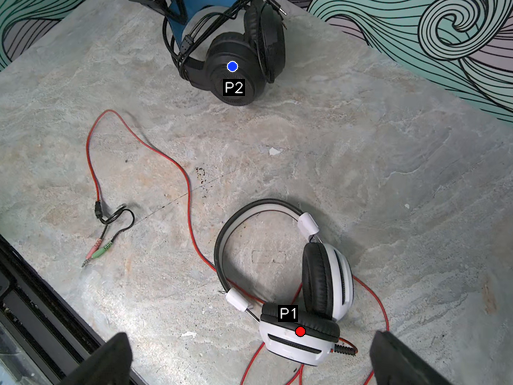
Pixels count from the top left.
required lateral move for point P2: left
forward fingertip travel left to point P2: 340 mm
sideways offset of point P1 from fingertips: right: 60 mm
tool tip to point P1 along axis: 130 mm
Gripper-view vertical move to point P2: up
